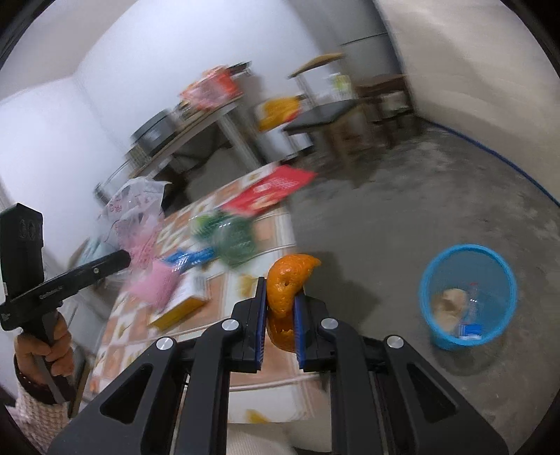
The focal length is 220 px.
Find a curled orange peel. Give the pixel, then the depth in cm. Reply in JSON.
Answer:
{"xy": [289, 280], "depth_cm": 10.3}

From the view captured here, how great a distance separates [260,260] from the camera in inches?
12.51

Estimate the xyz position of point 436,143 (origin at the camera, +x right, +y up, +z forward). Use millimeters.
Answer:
(1000, 552, 1000)

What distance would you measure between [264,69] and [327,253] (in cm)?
193.9

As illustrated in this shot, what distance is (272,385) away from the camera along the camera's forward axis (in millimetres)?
175

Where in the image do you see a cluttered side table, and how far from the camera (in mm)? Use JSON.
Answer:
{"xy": [196, 122], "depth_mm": 901}

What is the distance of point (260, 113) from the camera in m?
2.021

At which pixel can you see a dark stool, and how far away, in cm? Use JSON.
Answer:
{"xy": [329, 118], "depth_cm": 92.8}

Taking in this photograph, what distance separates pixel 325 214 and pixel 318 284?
422mm

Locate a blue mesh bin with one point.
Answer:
(469, 298)

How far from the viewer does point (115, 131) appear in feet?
6.400

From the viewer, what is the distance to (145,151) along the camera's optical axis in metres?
1.014

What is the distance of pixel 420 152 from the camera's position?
103.2 cm

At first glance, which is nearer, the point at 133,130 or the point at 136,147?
the point at 136,147

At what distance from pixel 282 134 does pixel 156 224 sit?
68.39 inches

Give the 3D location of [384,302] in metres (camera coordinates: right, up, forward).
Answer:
(0.350, -0.231, 0.620)

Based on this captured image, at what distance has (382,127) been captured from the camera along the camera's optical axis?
1130 millimetres

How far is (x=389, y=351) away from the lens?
0.197ft

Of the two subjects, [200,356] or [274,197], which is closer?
[200,356]

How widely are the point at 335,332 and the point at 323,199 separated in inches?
46.13

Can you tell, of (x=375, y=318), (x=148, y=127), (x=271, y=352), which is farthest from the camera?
(x=148, y=127)
